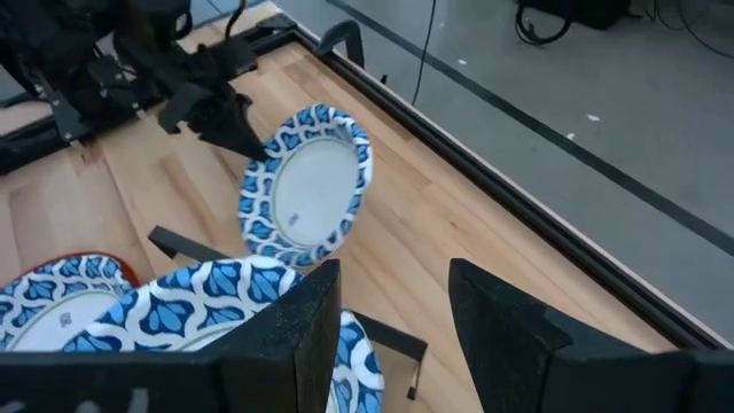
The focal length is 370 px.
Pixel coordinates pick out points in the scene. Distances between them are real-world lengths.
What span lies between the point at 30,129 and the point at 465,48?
2.01 meters

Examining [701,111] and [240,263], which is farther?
[701,111]

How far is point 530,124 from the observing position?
1.69m

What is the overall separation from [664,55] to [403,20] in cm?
142.9

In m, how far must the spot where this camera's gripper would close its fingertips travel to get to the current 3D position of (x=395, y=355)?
0.11

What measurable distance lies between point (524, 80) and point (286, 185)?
1.81 m

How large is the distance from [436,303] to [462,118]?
1.50m

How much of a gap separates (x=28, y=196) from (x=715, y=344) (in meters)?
0.84

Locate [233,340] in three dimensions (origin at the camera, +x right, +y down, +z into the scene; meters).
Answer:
(-0.022, 0.022, 0.062)

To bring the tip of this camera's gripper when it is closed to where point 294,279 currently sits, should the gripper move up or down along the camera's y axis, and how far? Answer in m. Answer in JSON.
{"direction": "down", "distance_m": 0.021}

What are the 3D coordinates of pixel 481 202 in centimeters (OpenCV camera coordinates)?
(14.6, -0.8, 46.5)

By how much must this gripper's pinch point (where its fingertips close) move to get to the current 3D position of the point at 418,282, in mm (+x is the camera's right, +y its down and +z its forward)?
(48, 62, 301)

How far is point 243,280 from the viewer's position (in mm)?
218

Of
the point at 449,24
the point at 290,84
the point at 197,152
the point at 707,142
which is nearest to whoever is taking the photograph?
the point at 197,152

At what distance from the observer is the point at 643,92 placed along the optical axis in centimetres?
175.7

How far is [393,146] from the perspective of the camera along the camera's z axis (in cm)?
53.7

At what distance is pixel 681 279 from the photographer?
4.000ft

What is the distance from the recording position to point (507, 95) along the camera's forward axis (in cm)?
181.8

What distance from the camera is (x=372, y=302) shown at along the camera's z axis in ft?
1.31

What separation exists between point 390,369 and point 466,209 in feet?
0.93

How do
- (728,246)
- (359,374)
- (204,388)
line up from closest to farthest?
(204,388) < (359,374) < (728,246)

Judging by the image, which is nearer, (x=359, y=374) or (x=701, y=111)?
(x=359, y=374)

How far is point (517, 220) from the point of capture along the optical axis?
17.58 inches

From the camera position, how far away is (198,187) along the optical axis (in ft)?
1.70

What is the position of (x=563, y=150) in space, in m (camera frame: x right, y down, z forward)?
(0.850, -0.248, 1.583)

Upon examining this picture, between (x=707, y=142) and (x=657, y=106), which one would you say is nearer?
(x=707, y=142)

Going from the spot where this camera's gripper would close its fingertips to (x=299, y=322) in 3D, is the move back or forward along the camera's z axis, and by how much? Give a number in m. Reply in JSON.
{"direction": "back", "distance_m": 0.041}
